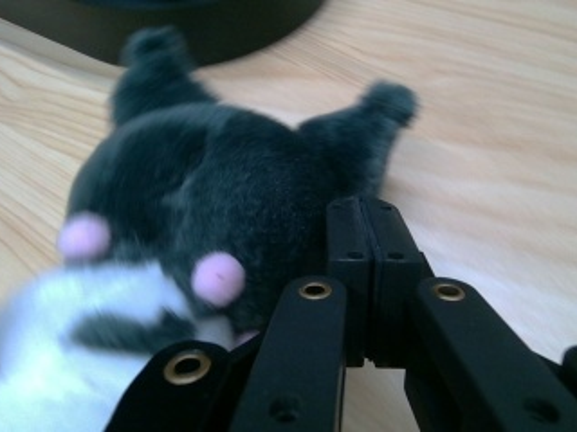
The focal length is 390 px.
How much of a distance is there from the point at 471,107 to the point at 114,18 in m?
0.147

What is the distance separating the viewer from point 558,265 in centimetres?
11.7

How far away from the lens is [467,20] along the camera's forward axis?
0.590 ft

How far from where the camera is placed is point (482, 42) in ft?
0.562

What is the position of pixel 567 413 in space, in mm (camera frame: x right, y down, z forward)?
(33, 23, 43)

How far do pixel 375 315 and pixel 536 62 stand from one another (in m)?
0.153

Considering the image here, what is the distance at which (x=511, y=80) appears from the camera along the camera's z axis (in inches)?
6.23

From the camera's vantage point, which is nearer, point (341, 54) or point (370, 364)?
point (370, 364)

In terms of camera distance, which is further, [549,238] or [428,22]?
[428,22]

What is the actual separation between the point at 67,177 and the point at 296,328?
0.130 meters

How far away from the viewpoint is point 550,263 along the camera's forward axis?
11.7cm

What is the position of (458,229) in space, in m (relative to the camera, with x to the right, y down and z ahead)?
(0.057, 0.005, 0.127)

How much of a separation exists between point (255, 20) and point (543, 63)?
0.127m

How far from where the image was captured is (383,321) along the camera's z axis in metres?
0.076

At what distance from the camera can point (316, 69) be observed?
0.172 metres

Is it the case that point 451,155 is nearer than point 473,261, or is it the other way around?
point 473,261

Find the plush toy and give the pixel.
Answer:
[204, 197]

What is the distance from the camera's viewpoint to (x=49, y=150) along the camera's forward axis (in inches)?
6.43
